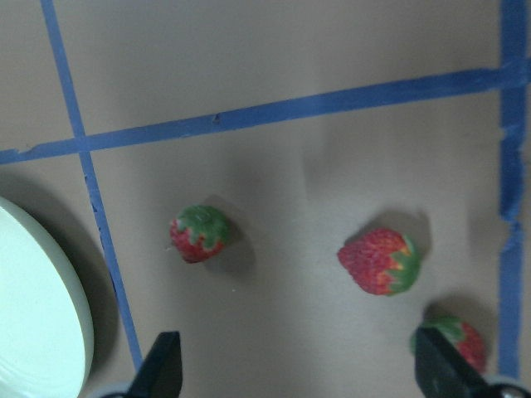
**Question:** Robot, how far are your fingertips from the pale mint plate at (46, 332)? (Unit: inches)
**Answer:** 9.3

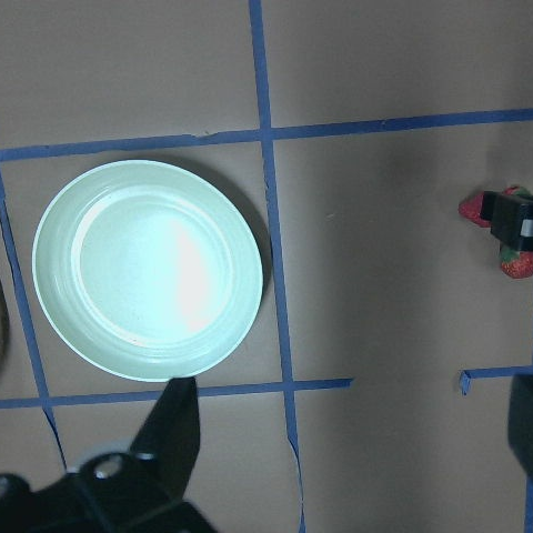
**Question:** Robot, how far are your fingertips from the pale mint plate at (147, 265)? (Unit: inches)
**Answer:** 13.6

